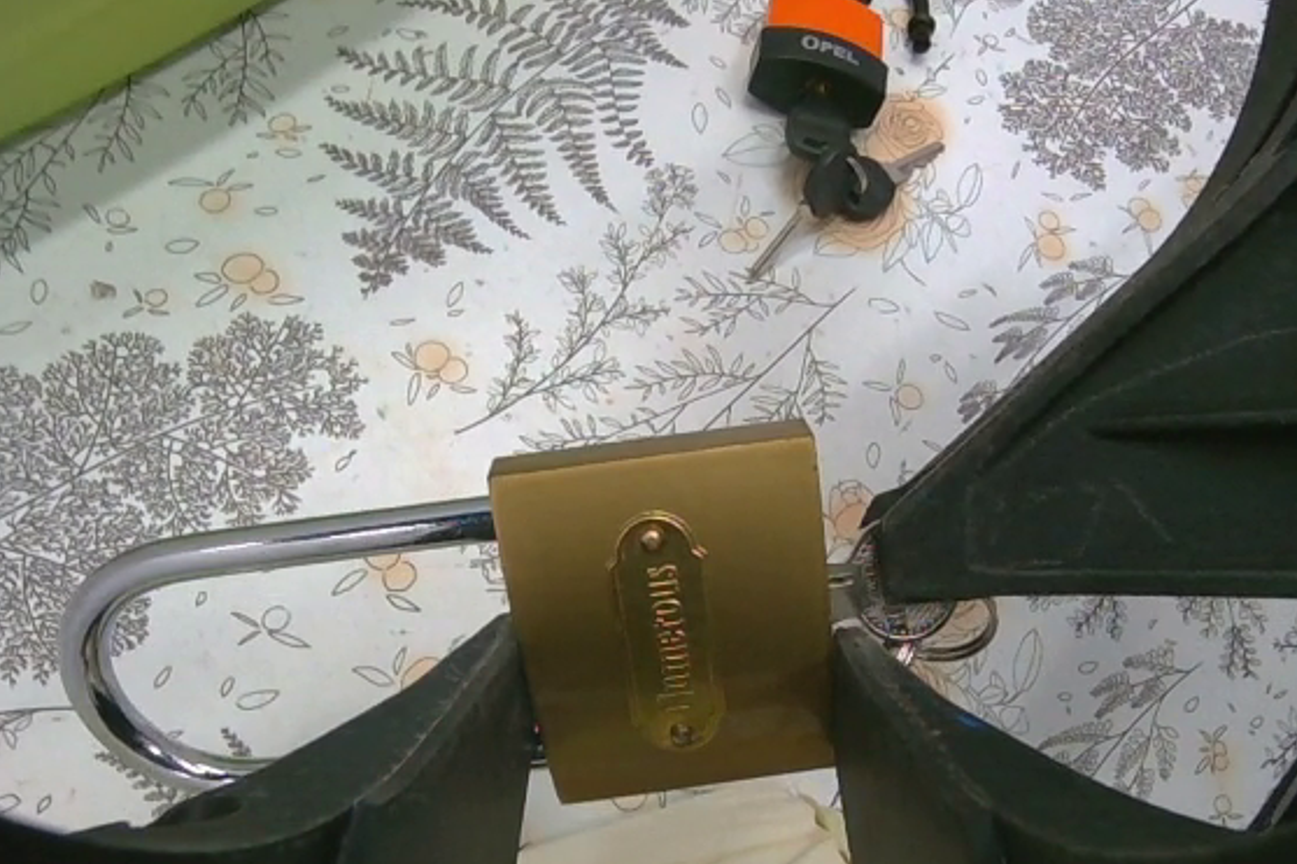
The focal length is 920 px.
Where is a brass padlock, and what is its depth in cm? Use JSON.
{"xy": [669, 632], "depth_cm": 13.4}
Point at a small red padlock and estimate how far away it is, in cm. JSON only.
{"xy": [811, 64], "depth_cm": 29.9}
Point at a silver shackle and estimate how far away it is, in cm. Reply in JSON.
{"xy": [224, 553], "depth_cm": 14.9}
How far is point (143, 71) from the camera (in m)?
0.27
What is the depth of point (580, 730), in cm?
13.7
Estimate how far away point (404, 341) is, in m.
0.27
